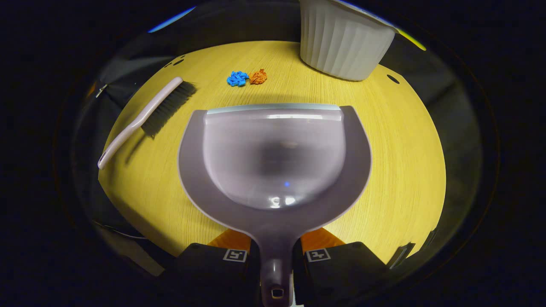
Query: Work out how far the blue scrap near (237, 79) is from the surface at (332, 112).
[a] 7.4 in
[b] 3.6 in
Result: [a] 7.4 in
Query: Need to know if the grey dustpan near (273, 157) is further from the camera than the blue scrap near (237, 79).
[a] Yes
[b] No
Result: [b] No
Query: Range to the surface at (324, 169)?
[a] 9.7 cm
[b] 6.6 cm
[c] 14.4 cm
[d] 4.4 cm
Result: [c] 14.4 cm
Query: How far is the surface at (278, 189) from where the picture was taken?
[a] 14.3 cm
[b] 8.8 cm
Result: [a] 14.3 cm
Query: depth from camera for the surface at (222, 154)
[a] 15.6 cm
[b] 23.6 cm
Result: [a] 15.6 cm
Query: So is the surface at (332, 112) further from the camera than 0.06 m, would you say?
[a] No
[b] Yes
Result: [b] Yes
